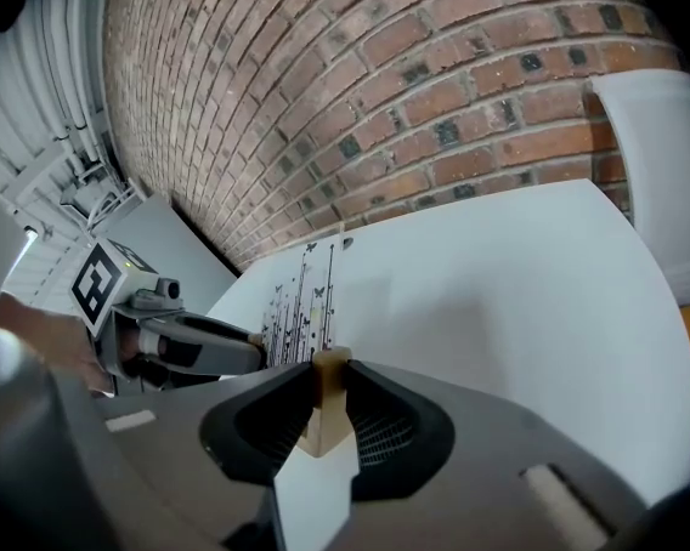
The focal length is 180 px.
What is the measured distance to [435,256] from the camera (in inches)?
9.11

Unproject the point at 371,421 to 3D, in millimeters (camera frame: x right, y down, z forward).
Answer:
(15, 80, 85)

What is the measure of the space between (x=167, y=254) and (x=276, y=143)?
104.5 centimetres

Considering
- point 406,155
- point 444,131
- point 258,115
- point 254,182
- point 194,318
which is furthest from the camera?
point 254,182

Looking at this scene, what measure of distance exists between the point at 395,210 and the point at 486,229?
21.5 cm

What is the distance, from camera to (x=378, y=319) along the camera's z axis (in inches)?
8.36

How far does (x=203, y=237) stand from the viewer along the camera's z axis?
112.8 cm

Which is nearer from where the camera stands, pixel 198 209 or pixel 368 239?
pixel 368 239

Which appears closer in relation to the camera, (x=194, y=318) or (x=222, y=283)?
(x=194, y=318)

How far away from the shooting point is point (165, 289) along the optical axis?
13.6 centimetres

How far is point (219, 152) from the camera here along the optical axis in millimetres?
461

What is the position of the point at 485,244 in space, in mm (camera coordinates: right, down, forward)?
(172, -37, 195)

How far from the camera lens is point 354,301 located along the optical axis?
0.260 m

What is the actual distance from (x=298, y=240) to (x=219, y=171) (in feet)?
1.320

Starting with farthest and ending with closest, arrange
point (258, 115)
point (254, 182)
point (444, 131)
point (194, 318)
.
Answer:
point (254, 182) → point (258, 115) → point (444, 131) → point (194, 318)

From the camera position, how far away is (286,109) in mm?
302

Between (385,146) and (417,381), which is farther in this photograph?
(385,146)

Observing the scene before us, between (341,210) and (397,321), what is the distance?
348 mm

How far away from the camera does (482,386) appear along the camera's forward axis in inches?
4.18

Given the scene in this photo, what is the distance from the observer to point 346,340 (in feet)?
0.705

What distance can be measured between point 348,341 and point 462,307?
5.12 inches

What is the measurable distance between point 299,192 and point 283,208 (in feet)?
0.345

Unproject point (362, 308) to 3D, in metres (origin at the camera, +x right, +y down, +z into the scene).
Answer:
(0.024, 0.044, 0.241)
